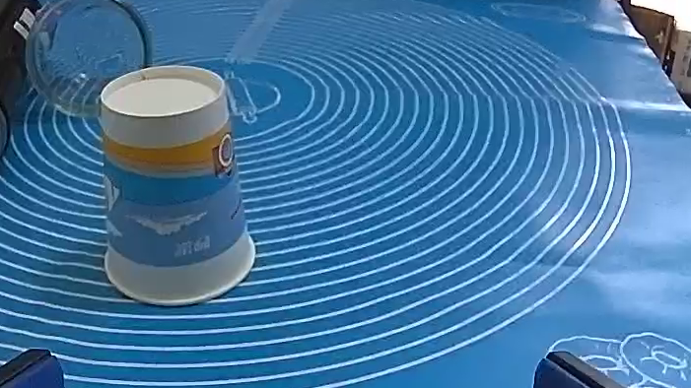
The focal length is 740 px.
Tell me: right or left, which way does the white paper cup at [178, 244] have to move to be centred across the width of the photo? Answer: Right
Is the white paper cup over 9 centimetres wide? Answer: No
